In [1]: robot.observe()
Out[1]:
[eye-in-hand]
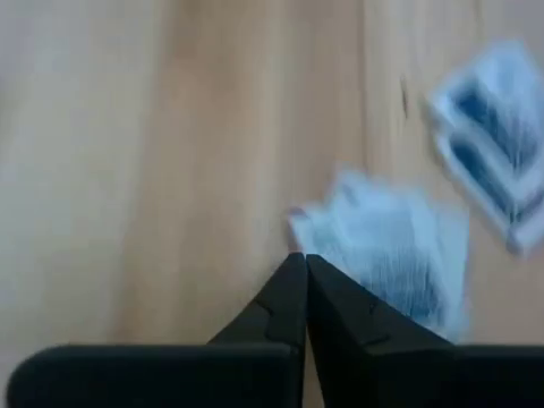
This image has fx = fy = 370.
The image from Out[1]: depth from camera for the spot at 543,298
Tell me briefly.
Roughly 12.8 centimeters from the viewpoint.
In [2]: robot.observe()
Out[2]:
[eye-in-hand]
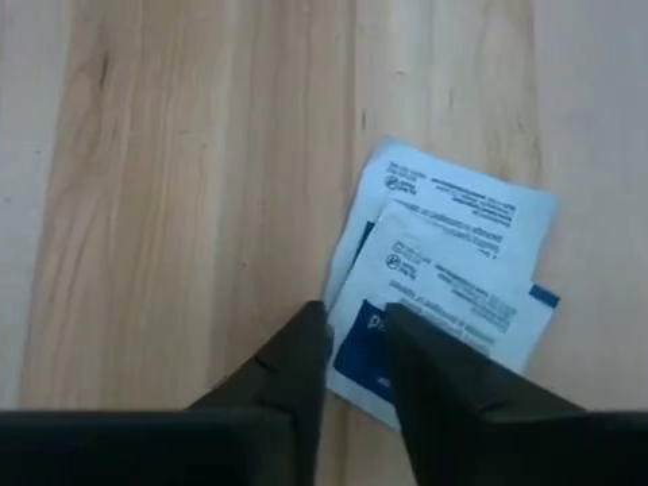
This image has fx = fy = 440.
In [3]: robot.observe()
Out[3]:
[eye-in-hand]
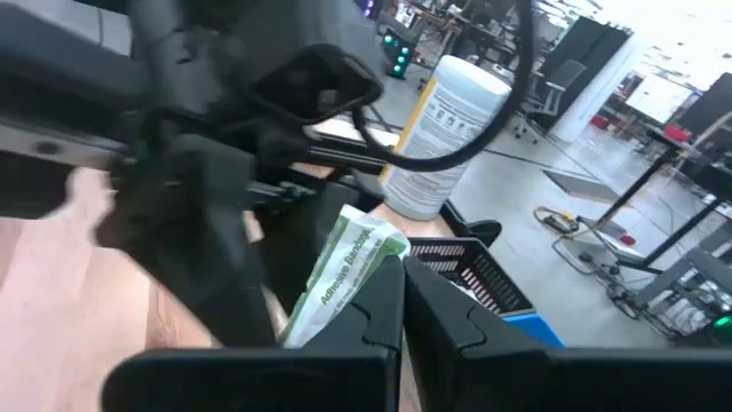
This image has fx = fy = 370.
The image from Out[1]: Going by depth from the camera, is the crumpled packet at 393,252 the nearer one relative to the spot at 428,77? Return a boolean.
true
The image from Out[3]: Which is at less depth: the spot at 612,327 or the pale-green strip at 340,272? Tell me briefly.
The pale-green strip at 340,272 is closest.
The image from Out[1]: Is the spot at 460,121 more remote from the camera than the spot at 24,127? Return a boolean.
true
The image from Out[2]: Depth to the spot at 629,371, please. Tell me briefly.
Approximately 11.0 centimeters.
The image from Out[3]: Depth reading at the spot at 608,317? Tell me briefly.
Around 239.7 centimeters.
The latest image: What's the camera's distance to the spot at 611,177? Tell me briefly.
437.3 centimeters.
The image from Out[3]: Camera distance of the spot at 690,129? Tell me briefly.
Roughly 273.0 centimeters from the viewpoint.
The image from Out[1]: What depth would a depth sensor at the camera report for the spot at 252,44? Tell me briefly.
About 14.1 centimeters.
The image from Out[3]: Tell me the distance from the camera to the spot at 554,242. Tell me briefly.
About 301.7 centimeters from the camera.
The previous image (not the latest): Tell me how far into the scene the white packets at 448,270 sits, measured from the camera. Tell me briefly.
It's 10.7 centimeters away.
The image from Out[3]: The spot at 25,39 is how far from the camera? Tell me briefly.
About 9.2 centimeters.
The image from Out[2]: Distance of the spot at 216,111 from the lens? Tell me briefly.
It's 10.7 centimeters away.
